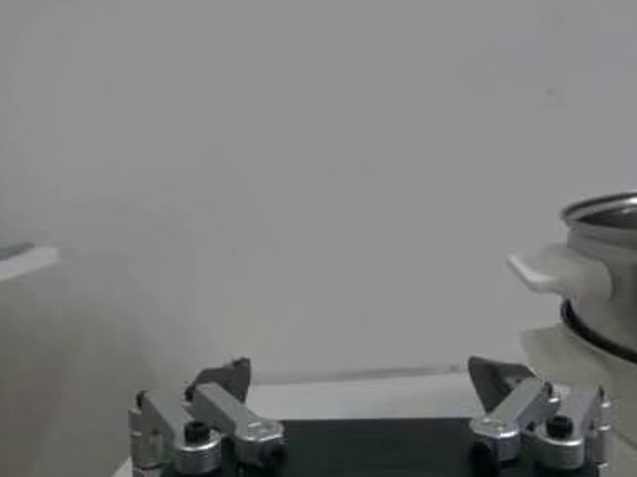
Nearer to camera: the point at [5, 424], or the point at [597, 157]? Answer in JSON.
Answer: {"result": "point at [597, 157]"}
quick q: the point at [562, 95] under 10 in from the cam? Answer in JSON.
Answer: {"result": false}
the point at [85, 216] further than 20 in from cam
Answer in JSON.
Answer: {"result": true}
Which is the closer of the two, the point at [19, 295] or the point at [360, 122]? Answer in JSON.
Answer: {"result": "point at [360, 122]"}
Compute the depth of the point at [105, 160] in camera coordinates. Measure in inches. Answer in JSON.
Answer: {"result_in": 28.2}
